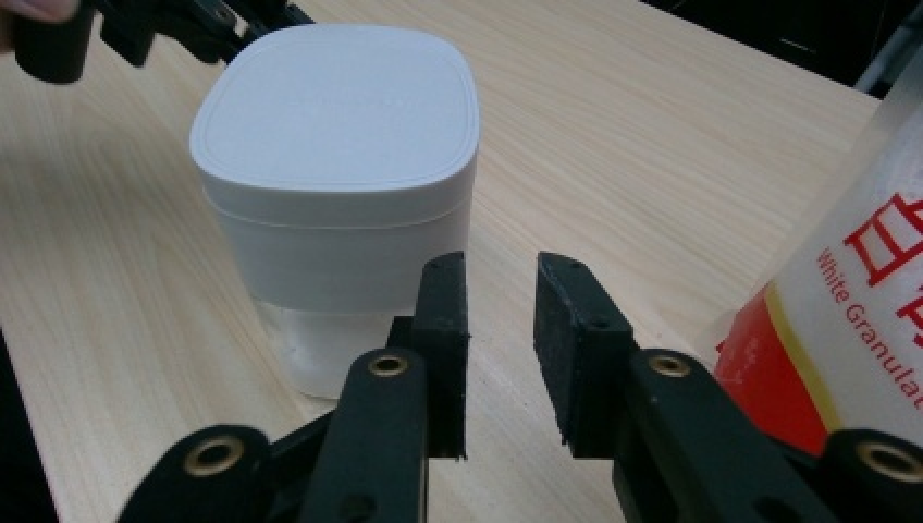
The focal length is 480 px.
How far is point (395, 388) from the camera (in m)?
0.07
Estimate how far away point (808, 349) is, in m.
0.14
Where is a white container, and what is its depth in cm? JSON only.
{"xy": [338, 125], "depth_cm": 12.3}
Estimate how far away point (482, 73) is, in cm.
38.3
